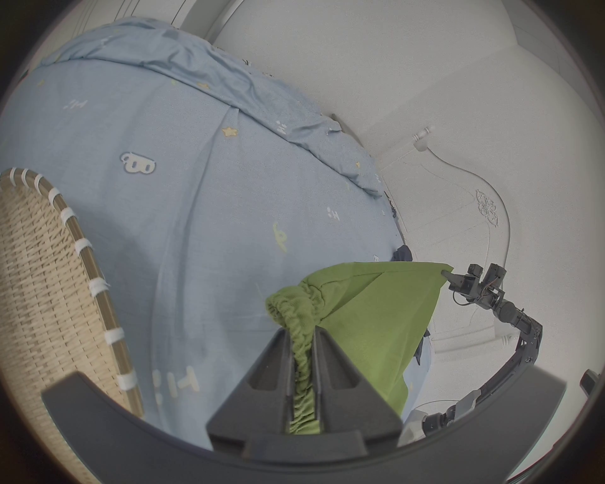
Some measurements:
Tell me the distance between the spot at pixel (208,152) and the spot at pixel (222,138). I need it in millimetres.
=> roughly 55 mm
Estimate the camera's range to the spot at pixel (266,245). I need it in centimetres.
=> Looks like 23.6 cm.
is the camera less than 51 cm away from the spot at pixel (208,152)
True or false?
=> True
